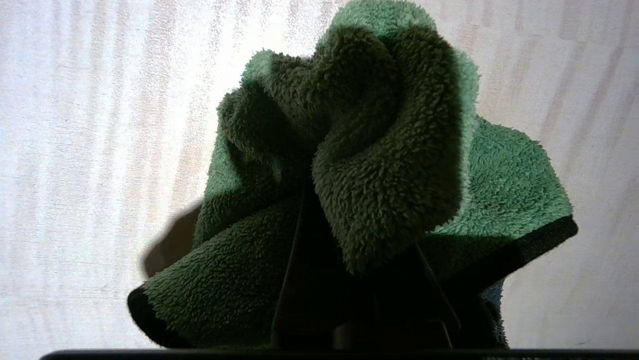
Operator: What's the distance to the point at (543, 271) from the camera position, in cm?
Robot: about 15.7 cm
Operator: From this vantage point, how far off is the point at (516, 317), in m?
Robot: about 0.163 m
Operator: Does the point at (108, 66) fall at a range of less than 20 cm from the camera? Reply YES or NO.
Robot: YES
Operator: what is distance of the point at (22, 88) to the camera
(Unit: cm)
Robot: about 11.4 cm
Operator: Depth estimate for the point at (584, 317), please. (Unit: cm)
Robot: about 16.7 cm
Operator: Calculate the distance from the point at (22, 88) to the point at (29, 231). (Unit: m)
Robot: about 0.056 m
